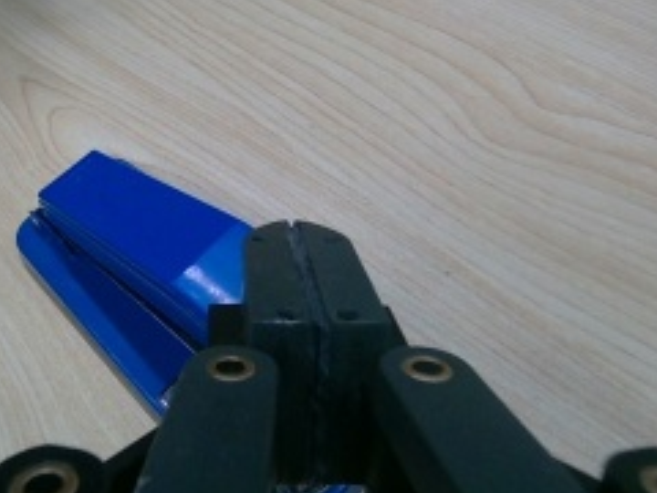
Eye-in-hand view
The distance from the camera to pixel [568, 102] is 22.3cm.
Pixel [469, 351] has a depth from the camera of 17.1cm.
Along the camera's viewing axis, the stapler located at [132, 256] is 15.6cm out.
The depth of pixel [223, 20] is 26.1cm.
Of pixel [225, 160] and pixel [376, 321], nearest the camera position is pixel [376, 321].
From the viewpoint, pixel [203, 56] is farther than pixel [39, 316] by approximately 6.7cm.
